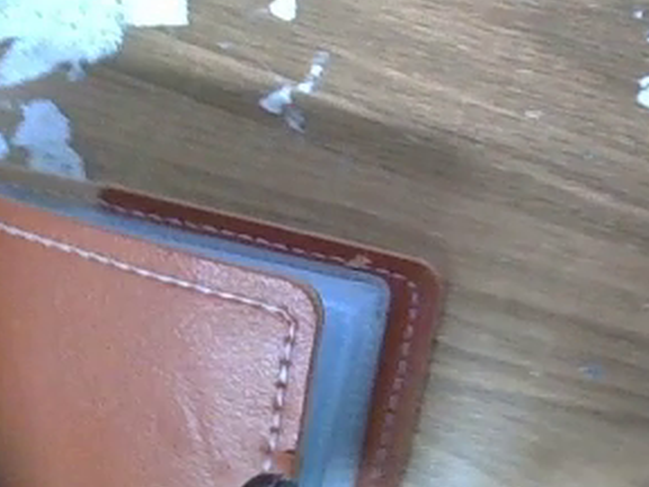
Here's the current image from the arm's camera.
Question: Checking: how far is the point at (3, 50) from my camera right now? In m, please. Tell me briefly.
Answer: 0.175 m.

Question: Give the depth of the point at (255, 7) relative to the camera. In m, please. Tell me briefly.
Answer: Close to 0.155 m.

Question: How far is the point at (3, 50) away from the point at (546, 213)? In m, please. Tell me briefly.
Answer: 0.106 m or so.

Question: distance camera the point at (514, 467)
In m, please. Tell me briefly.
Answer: 0.138 m from the camera.

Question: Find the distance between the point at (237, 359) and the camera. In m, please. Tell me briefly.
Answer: Looks like 0.108 m.

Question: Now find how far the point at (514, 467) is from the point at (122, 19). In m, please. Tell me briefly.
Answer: Around 0.104 m.

